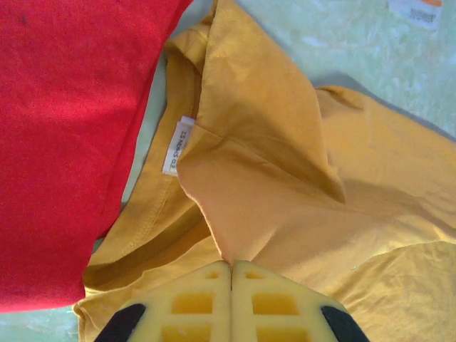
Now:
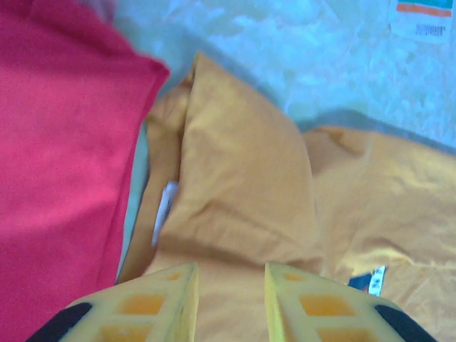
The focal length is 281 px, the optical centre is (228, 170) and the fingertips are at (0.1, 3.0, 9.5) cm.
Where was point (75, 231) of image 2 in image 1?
[93, 131]
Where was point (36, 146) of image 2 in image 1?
[71, 33]
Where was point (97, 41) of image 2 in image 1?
out of view
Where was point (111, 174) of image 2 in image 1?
[136, 75]
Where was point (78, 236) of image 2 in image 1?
[95, 137]
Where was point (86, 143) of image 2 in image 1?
[118, 39]
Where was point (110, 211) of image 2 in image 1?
[129, 120]
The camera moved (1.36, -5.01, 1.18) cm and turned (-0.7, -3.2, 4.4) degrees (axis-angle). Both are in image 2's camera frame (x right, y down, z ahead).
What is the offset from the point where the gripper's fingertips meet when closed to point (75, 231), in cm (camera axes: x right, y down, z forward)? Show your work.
Same point in image 1: (93, 131)
Lens distortion: small
With the camera's turn undone = (93, 131) rotated by (0.7, 3.2, -4.4) degrees = (109, 138)
Disparity in y = 138 - 231 = -93 px
Pixels from centre = 138 - 170 = -32 px
Depth = (focal length * move down - pixels from centre * move ahead) / disparity = (281 * (-5.01) - (-32) * 1.18) / (-93) = (-1407.81 - (-37.76)) / (-93) = -1370.05 / (-93) = 14.7 cm
Right of the camera = (x - centre x) * depth / focal length = (75 - 228) * 14.7 / 281 = -8.0 cm
Down from the camera = (y - centre y) * depth / focal length = (231 - 170) * 14.7 / 281 = 3.2 cm
Offset = (right, down, depth) - fingertips = (-8.0, 3.2, 14.7) - (0.1, 3.0, 9.5) = (-8.1, 0.2, 5.2) cm
If I closed now, would that point be between the fingertips? no
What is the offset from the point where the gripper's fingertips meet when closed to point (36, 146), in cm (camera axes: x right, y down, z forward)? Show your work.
Same point in image 1: (71, 33)
Lens distortion: small
With the camera's turn undone = (71, 33) rotated by (0.7, 3.2, -4.4) degrees = (80, 44)
Disparity in y = 44 - 146 = -102 px
Pixels from centre = 44 - 170 = -126 px
Depth = (focal length * move down - pixels from centre * move ahead) / disparity = (281 * (-5.01) - (-126) * 1.18) / (-102) = (-1407.81 - (-148.68)) / (-102) = -1259.13 / (-102) = 12.3 cm
Right of the camera = (x - centre x) * depth / focal length = (36 - 228) * 12.3 / 281 = -8.4 cm
Down from the camera = (y - centre y) * depth / focal length = (146 - 170) * 12.3 / 281 = -1.1 cm
Offset = (right, down, depth) - fingertips = (-8.4, -1.1, 12.3) - (0.1, 3.0, 9.5) = (-8.5, -4.1, 2.8) cm
If I closed now, would that point be between the fingertips? no
